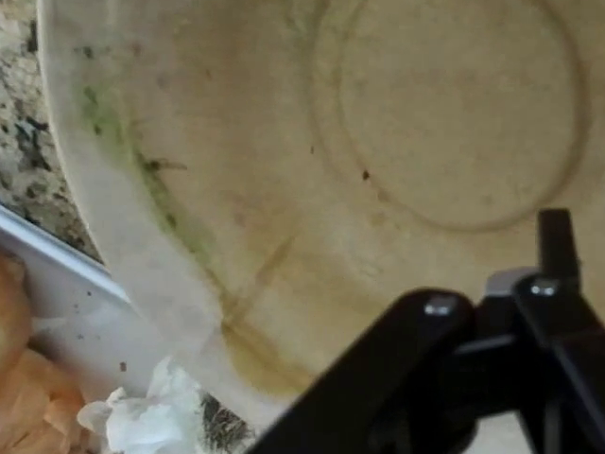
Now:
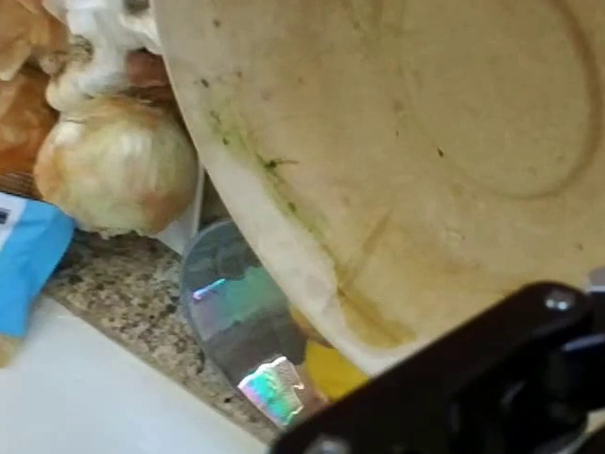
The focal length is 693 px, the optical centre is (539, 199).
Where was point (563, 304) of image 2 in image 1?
on the gripper
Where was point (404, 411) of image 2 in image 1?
on the gripper
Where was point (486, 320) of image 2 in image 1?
on the gripper
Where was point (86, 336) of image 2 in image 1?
out of view
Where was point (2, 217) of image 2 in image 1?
out of view
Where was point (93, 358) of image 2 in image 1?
out of view
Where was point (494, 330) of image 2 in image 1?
on the gripper
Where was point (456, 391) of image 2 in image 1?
on the gripper
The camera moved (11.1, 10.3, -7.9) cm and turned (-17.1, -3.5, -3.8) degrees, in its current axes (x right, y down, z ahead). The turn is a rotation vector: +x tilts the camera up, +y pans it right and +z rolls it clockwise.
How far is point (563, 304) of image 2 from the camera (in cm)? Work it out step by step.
Match in image 1: it moves with the camera, so can't triangulate
Depth ≈ 12.0 cm
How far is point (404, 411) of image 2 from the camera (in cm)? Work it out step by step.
Match in image 1: it moves with the camera, so can't triangulate
Depth ≈ 9.3 cm
